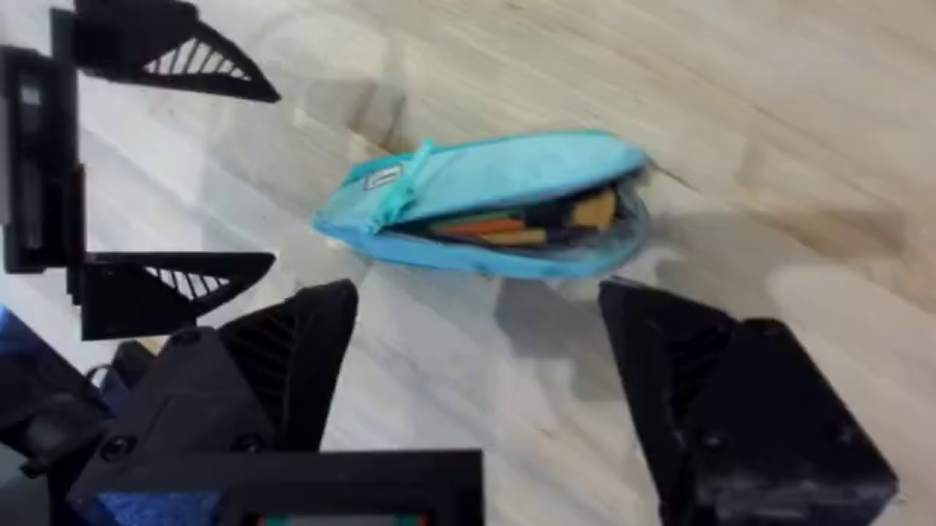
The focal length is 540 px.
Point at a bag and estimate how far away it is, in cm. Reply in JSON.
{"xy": [550, 181], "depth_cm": 31.9}
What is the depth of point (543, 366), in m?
0.408
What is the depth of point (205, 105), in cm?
49.7
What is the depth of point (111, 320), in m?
0.273
